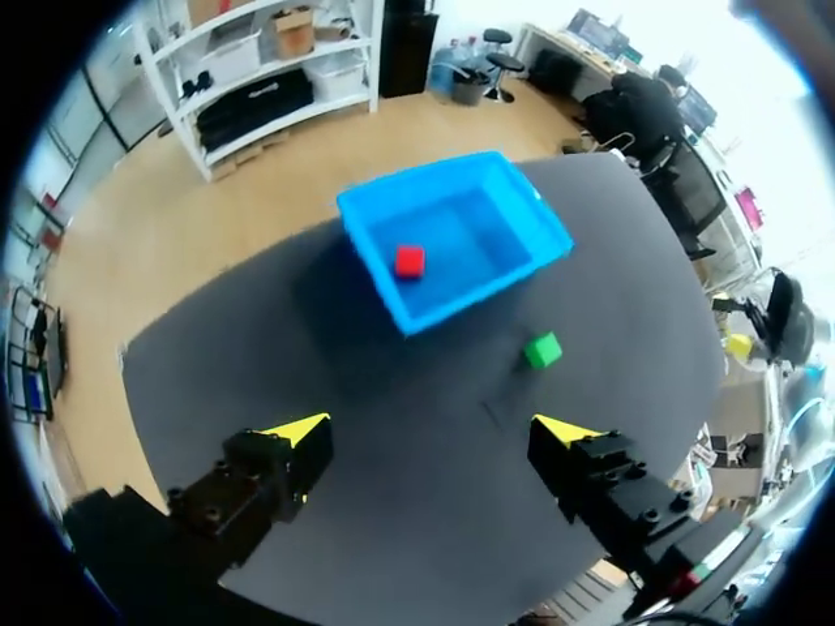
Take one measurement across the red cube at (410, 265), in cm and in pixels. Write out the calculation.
True span: about 3.7 cm
Endpoints: (410, 245), (410, 278)
Span in the image = 278 - 245 = 33 px
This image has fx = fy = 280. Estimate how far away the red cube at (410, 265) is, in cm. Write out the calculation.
Distance from the camera = focal length * true span / span in the image = 280 * 3.7 / 33 = 31.4 cm
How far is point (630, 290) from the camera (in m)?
0.381
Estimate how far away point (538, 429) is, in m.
0.100
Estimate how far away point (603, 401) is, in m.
0.320
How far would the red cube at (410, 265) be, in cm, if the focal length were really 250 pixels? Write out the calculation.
Distance from the camera = focal length * true span / span in the image = 250 * 3.7 / 33 = 28.0 cm
